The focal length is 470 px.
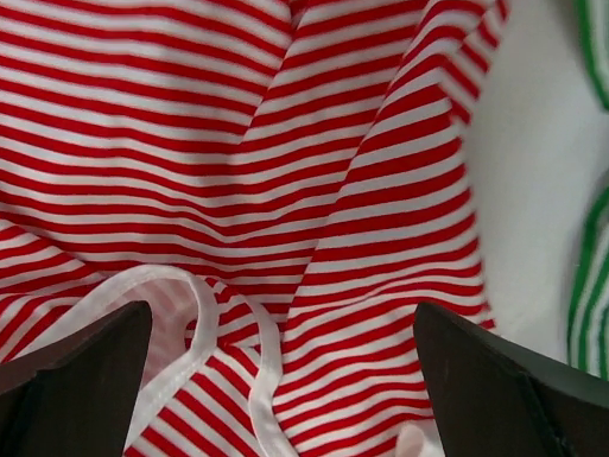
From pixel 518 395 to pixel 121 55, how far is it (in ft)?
0.58

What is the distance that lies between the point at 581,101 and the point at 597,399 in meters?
0.16

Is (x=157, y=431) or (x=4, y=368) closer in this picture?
(x=4, y=368)

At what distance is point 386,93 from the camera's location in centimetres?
19.0

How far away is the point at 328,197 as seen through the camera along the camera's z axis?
0.659 ft

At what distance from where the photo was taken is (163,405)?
180mm

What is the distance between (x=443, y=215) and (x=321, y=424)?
109mm

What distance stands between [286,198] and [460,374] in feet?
0.37

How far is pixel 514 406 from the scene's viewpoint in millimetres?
86

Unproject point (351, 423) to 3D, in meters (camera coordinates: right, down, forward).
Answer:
(0.021, 0.088, 0.207)

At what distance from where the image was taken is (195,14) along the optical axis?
176 millimetres

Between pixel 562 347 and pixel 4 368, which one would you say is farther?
pixel 562 347

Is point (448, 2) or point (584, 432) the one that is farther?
point (448, 2)

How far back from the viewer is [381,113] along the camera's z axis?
0.19m

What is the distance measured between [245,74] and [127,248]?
9.2 cm

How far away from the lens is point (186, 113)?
18.7cm

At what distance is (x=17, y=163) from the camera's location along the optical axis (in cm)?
19.2

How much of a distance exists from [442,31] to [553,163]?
0.07 metres

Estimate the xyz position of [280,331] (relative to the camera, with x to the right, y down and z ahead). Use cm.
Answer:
(-1.1, 4.8, 21.2)

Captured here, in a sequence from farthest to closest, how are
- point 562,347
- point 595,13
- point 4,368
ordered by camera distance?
point 562,347
point 595,13
point 4,368

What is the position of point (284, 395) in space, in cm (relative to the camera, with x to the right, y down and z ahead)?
(-0.9, 7.8, 21.1)

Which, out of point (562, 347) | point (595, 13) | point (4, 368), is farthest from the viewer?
point (562, 347)

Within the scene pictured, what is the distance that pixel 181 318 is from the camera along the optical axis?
205 mm
